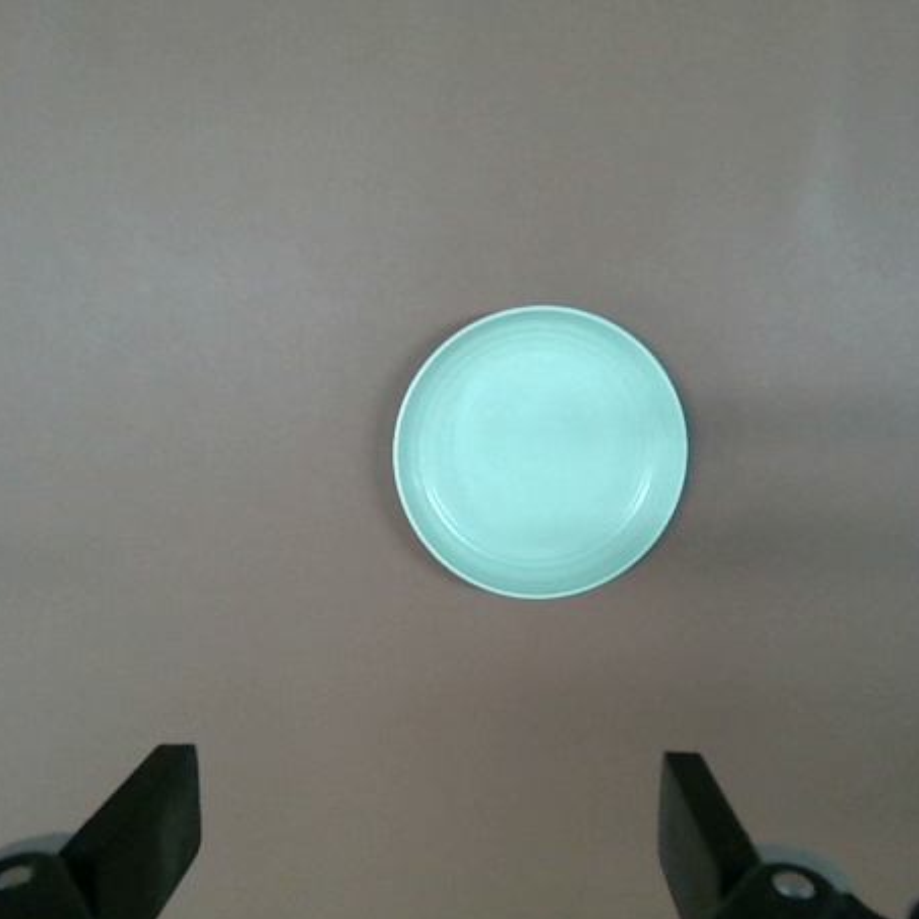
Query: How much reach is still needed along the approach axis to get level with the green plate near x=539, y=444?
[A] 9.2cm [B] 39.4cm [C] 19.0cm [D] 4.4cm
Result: B
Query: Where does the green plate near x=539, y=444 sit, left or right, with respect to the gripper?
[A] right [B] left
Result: A
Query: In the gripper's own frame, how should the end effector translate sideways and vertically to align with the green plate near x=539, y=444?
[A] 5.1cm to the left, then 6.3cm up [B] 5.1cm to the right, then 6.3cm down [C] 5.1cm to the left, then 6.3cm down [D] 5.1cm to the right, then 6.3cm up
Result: D
